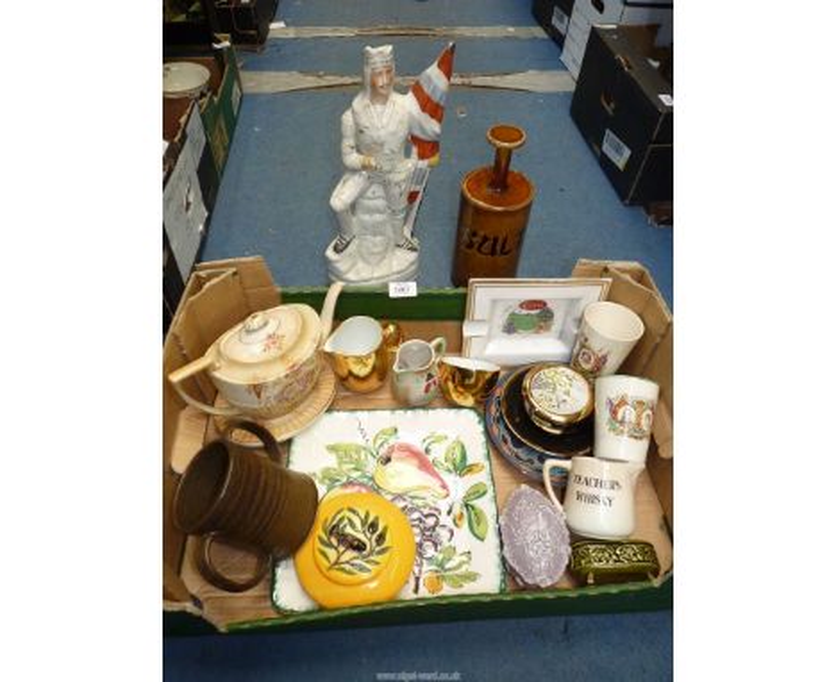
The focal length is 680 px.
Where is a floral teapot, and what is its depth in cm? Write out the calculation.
Location: (265, 361)
Endpoints: (193, 406), (342, 288)
Apparent size = √((342 - 193)² + (406 - 288)²) = 190 px
True size ≈ 22.0 cm
Depth = focal length × true size / apparent size = 680 × 22.0 / 190 = 78.7 cm
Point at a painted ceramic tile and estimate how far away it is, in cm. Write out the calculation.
Location: (417, 486)
Endpoints: (313, 425), (501, 554)
Apparent size = √((501 - 313)² + (554 - 425)²) = 228 px
True size ≈ 28.1 cm
Depth = focal length × true size / apparent size = 680 × 28.1 / 228 = 83.8 cm
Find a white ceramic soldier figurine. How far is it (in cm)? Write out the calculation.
Location: (376, 179)
Endpoints: (368, 282), (386, 45)
Apparent size = √((386 - 368)² + (282 - 45)²) = 238 px
True size ≈ 33.3 cm
Depth = focal length × true size / apparent size = 680 × 33.3 / 238 = 95.1 cm
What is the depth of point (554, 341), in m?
0.935
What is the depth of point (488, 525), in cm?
80.1
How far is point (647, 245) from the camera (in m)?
1.344
